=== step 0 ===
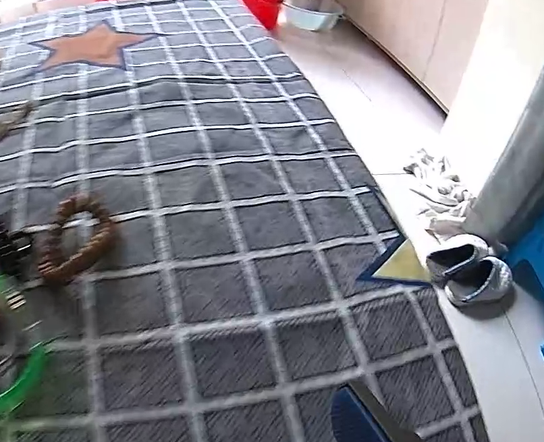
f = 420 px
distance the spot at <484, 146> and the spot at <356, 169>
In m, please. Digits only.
1.039
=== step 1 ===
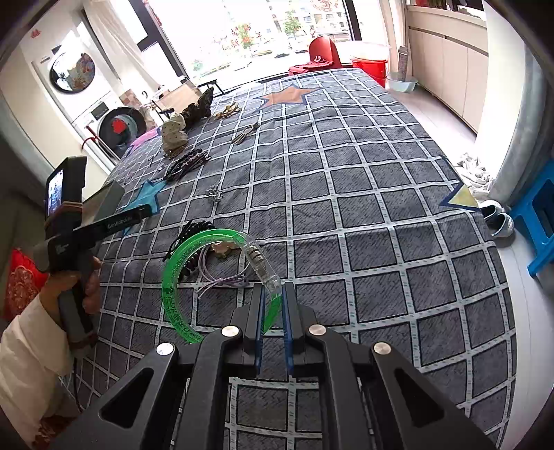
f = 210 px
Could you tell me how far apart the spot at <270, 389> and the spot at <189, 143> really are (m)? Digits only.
0.418
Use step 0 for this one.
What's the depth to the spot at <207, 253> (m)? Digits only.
0.226
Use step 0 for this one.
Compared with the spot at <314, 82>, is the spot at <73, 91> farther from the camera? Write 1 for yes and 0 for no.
0
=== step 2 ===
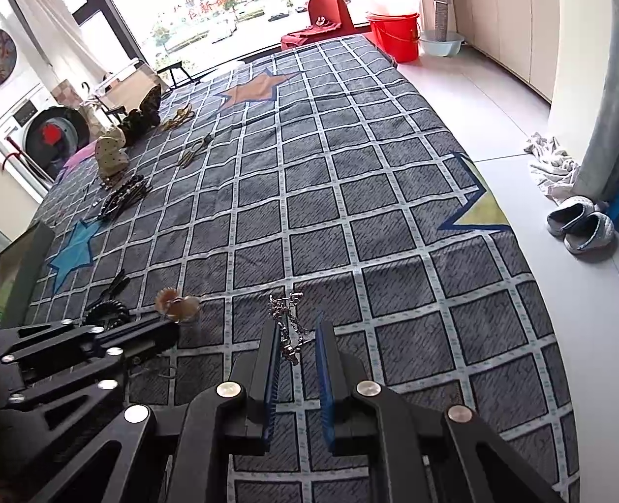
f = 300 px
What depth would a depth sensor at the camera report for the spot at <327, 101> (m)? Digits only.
0.318
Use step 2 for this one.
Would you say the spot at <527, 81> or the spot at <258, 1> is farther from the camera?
spot at <258, 1>
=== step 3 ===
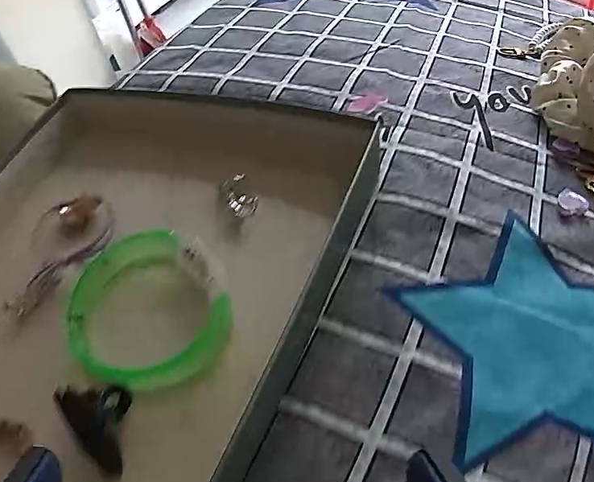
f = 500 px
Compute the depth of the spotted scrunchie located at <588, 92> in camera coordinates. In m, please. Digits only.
0.249
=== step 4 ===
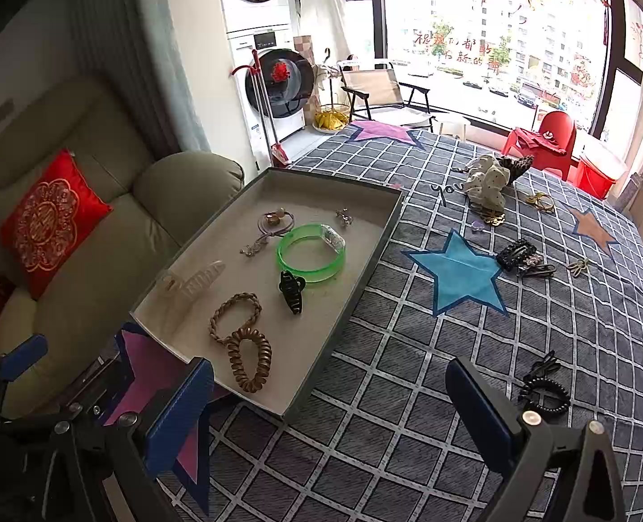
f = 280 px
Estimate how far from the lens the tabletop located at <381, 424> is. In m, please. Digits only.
0.189
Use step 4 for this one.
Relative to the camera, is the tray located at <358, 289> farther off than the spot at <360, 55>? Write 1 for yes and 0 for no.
0
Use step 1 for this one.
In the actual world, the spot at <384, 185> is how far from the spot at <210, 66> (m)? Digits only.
2.295
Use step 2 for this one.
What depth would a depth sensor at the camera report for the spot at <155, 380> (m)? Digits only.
0.174
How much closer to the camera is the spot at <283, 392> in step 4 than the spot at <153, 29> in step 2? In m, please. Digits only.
1.309
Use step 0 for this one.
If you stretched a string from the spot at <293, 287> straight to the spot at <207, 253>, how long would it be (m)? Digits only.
0.050
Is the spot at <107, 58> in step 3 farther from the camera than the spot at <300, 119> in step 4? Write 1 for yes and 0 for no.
0
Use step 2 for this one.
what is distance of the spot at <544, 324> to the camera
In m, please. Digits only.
0.124
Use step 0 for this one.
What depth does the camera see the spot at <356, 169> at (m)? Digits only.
0.300
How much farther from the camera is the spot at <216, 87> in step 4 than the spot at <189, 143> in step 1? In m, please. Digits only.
0.546
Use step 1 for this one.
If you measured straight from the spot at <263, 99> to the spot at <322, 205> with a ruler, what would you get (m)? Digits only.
0.335
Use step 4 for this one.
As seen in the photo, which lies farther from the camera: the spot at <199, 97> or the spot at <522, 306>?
spot at <199, 97>
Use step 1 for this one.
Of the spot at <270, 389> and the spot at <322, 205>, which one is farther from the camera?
spot at <322, 205>
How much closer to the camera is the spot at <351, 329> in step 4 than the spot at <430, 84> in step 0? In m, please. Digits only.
1.261
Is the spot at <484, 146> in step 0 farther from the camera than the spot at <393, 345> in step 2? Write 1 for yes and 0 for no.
1
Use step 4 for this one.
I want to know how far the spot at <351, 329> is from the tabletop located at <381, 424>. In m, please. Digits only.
0.092
